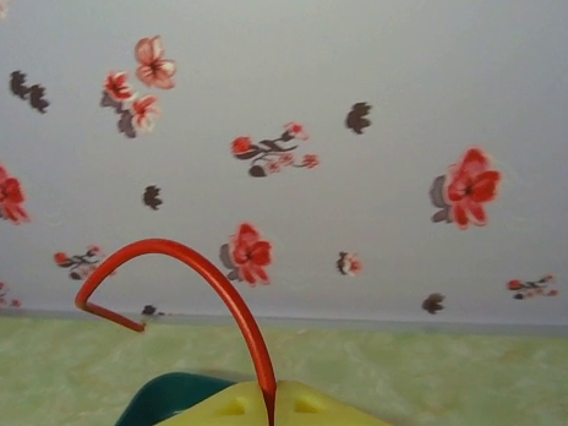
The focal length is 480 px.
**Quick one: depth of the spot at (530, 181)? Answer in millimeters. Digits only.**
627

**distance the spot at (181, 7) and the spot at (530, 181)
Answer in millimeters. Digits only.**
495

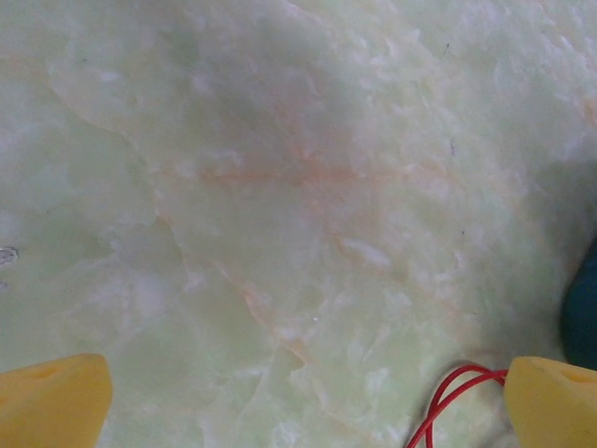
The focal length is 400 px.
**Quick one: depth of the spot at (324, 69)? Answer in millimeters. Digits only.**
196

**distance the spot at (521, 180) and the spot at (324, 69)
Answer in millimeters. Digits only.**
154

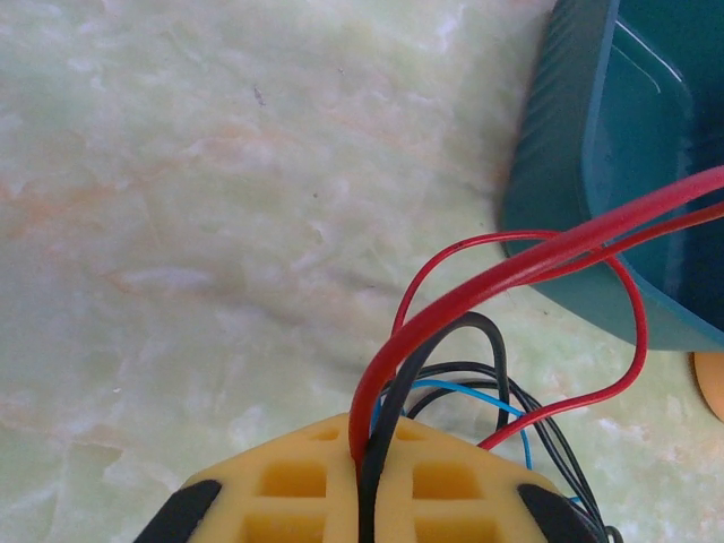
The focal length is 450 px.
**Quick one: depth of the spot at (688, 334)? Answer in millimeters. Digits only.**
192

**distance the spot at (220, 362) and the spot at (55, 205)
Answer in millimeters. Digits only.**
79

